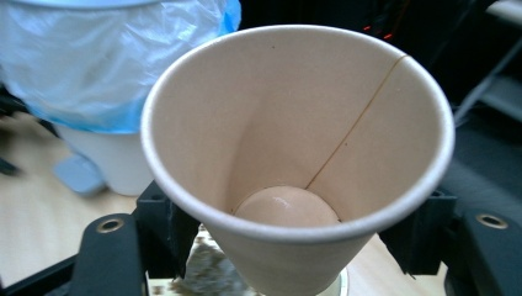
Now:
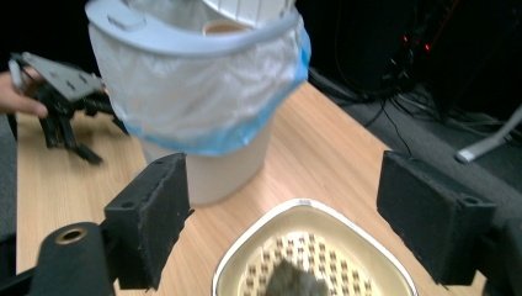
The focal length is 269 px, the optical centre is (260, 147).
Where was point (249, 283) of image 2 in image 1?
hidden
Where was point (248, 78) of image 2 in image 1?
[153, 40]
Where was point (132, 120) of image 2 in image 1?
[29, 97]
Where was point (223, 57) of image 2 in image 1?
[117, 12]
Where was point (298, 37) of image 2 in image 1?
[222, 1]
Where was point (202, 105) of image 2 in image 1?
[102, 72]
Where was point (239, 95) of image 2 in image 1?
[144, 60]
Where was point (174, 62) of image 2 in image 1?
[51, 15]
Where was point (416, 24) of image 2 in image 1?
[377, 13]
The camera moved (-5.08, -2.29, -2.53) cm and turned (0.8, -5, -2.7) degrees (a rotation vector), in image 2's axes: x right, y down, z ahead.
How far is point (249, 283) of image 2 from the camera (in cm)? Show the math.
In image 1: hidden, so can't triangulate
Depth by eye ~ 22.9 cm
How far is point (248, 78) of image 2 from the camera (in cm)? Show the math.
In image 1: (153, 40)
Lens distortion: small
Corrected for the turn = (153, 40) rotated by (-0.8, 5, 2.7) degrees = (185, 43)
Shift in x = 185 - 248 = -63 px
Pixels from centre = 185 - 260 = -75 px
Depth = (focal length * move right - pixels from centre * move ahead) / shift = (269 * (-5.08) - (-75) * (-2.53)) / (-63) = (-1366.52 - 189.75) / (-63) = -1556.27 / (-63) = 24.7 cm
